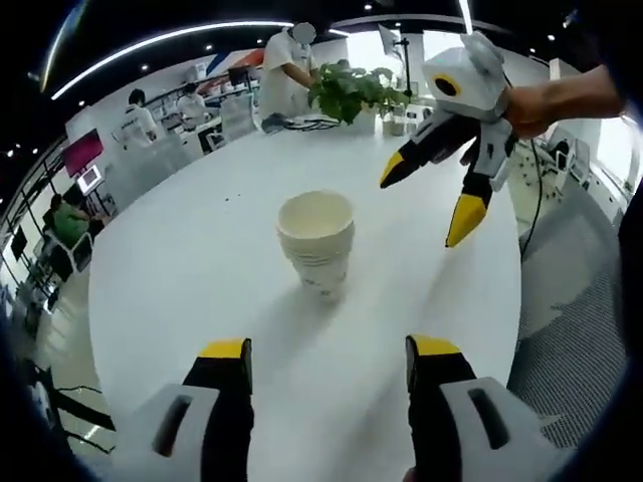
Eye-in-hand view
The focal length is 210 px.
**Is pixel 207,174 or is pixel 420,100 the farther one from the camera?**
Pixel 420,100

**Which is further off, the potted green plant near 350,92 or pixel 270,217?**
The potted green plant near 350,92

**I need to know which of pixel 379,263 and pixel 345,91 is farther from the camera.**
Pixel 345,91

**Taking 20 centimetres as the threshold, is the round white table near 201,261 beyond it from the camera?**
Yes

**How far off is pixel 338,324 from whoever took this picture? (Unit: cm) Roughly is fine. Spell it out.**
Twenty-three centimetres

